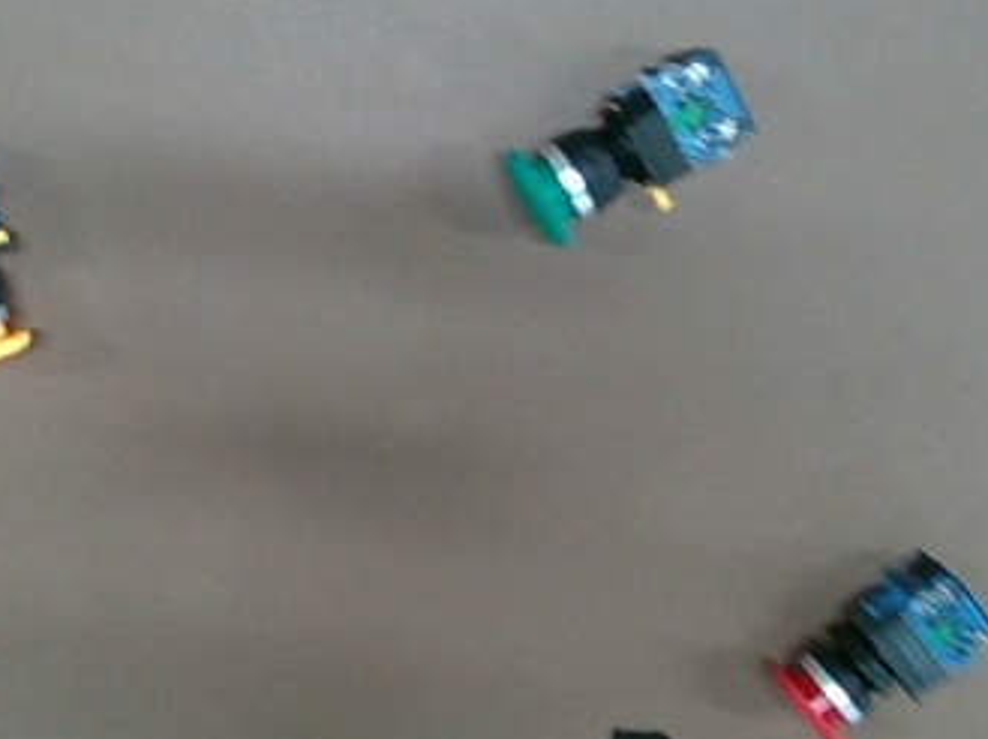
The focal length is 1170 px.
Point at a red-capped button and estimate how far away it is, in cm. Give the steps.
Position in the image: (887, 644)
Endpoints: (802, 713), (968, 589)
Size in the image = √((968 − 802)² + (713 − 589)²) = 207 px
Real size ≈ 7.7 cm
Depth = focal length × real size ÷ size in the image = 1170 × 7.7 ÷ 207 = 43.5 cm
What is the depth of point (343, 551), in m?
0.46
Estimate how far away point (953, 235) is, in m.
0.42
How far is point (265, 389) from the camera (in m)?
0.44
